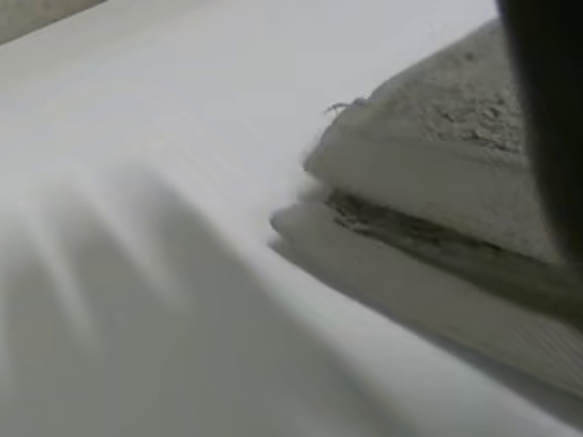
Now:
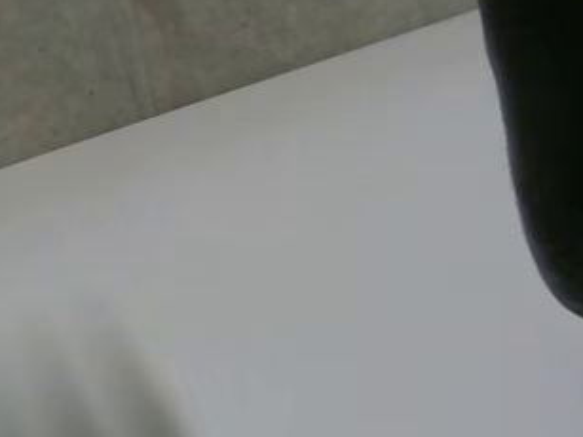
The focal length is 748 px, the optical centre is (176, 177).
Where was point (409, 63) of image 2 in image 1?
out of view
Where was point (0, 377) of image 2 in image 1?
[5, 219]
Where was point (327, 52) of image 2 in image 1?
out of view
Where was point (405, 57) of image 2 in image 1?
out of view
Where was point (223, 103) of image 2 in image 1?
out of view
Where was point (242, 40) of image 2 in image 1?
out of view
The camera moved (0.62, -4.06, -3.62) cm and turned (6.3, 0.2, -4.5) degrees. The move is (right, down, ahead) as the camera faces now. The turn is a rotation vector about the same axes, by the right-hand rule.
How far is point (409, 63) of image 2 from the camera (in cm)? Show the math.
Match in image 1: out of view, so can't triangulate
Estimated depth ≈ 65.5 cm
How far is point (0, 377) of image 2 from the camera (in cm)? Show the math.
Match in image 1: (5, 219)
Lens distortion: small
Corrected for the turn = (5, 219) rotated by (-6.3, -0.2, 4.5) degrees = (-6, 288)
Disparity in y = 288 − 377 = -89 px
Pixels from centre = 288 − 177 = 111 px
Depth = (focal length × move down − pixels from centre × move ahead) ÷ disparity = (748 × (-4.06) − 111 × (-3.62)) ÷ (-89) = (-3036.88 − (-401.82)) ÷ (-89) = -2635.06 ÷ (-89) = 29.6 cm
